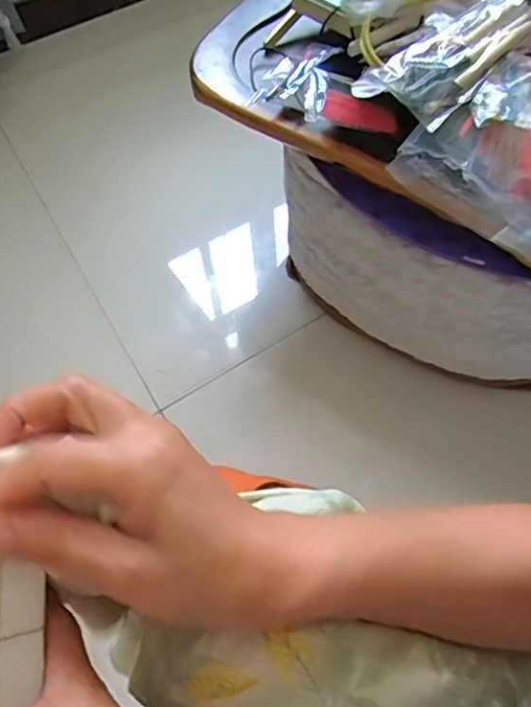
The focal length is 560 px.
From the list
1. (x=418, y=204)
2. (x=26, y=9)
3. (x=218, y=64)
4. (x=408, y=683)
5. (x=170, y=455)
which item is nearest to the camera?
(x=170, y=455)

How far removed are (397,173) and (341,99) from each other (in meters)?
0.089

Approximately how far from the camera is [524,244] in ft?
1.607

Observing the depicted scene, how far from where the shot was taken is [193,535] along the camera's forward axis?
22.2 centimetres

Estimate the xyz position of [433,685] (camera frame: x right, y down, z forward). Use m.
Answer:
(0.081, 0.158, 0.287)

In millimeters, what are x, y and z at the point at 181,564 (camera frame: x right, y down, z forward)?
(-32, 79, 221)

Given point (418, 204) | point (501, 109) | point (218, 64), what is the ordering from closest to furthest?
point (501, 109) < point (418, 204) < point (218, 64)

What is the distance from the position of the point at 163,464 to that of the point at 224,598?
5.7 cm

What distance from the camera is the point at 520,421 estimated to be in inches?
39.55

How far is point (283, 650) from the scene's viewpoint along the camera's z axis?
0.857 ft

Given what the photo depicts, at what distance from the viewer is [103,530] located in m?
0.225

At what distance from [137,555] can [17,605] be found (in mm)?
53

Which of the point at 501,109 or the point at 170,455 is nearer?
the point at 170,455

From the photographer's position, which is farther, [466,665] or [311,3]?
[311,3]

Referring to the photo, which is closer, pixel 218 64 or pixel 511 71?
pixel 511 71

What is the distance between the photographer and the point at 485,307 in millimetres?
601

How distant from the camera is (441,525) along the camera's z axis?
0.968ft

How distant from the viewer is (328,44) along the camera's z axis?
0.546 metres

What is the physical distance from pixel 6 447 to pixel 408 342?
0.567 m

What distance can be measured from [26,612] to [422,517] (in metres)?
0.188

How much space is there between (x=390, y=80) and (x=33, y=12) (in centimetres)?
97.5

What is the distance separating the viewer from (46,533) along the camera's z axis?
0.713ft

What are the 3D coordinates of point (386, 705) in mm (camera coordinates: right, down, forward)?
(56, 160, 275)
